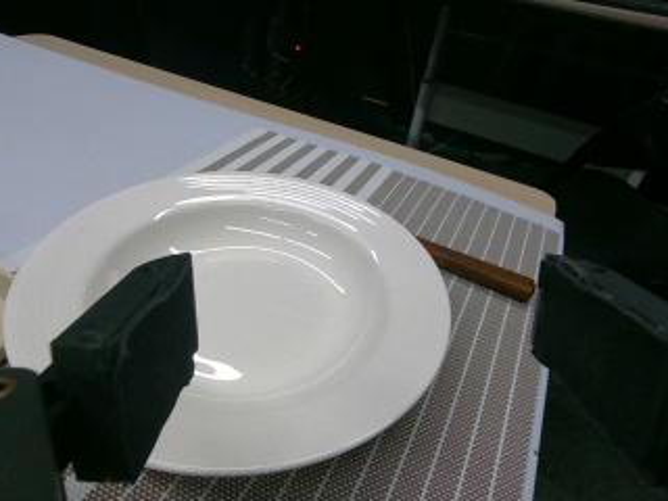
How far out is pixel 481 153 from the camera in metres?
1.838

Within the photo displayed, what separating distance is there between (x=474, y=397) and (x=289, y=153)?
0.914 feet

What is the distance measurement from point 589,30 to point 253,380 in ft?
3.627

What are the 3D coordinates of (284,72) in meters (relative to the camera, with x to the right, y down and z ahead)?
(-0.226, -0.817, 2.067)

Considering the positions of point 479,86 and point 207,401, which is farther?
point 479,86

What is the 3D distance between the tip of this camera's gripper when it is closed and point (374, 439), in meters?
0.122

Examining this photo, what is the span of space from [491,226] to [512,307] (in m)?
0.096

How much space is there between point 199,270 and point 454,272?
168 mm

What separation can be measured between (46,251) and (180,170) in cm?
16.9

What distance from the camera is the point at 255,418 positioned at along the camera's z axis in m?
0.174

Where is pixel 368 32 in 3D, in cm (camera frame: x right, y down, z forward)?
(13.9, -88.7, 184.0)

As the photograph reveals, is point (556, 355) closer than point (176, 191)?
Yes

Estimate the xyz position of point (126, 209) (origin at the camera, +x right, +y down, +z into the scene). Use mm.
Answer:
(-123, -24, 265)

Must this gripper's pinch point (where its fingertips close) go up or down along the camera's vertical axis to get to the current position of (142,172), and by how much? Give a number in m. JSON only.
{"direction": "up", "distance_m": 0.072}

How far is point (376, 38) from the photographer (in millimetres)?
1836

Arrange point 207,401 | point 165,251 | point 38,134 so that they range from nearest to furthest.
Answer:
point 207,401 < point 165,251 < point 38,134

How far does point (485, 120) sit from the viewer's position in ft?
5.281

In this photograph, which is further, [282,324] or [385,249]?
[385,249]

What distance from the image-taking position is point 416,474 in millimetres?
195

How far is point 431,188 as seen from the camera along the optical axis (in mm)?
406

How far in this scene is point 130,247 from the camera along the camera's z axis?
251 millimetres

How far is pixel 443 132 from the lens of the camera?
1810mm

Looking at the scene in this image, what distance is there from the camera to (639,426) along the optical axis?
6.9 cm

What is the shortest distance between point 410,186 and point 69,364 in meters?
0.365

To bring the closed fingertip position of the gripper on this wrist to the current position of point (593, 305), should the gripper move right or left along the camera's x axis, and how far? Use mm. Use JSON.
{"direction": "right", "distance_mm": 38}

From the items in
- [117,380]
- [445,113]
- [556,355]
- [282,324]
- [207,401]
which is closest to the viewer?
[117,380]

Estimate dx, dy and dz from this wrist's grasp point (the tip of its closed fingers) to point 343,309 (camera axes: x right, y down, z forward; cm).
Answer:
(-0.1, 2.4, 13.7)
